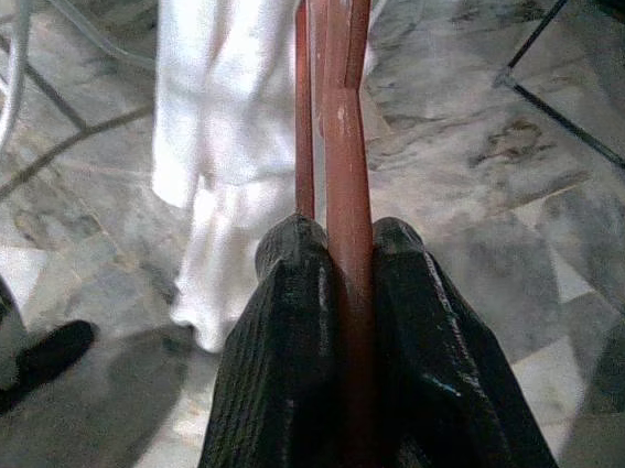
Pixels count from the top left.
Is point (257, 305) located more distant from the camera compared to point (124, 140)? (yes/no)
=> No
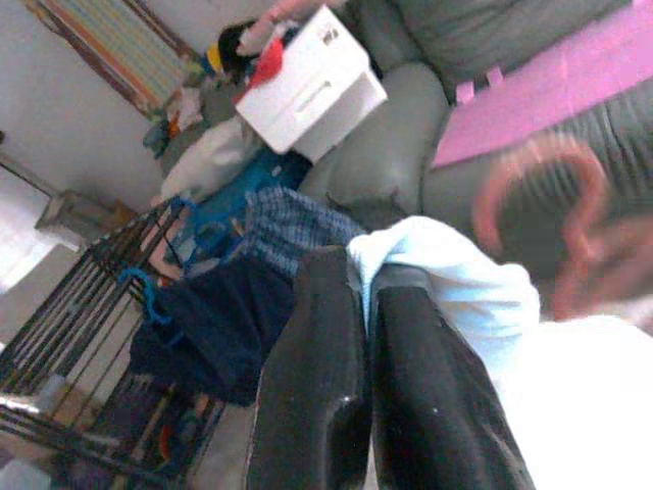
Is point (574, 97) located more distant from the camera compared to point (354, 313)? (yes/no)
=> Yes
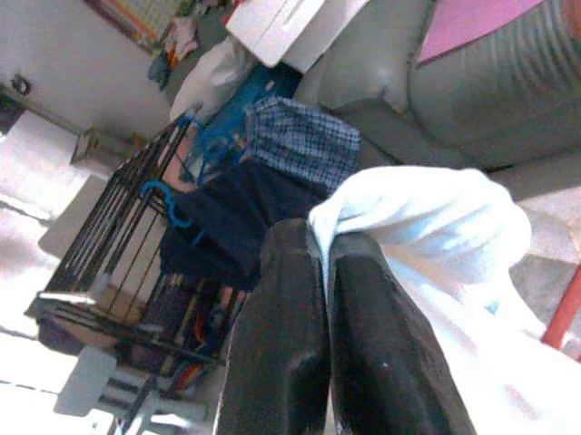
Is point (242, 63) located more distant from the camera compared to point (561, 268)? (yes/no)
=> Yes
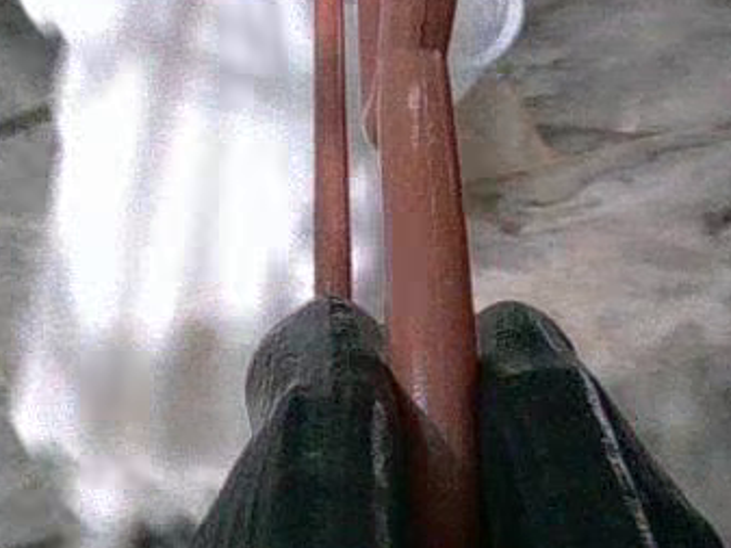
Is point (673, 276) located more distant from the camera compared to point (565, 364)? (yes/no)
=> Yes
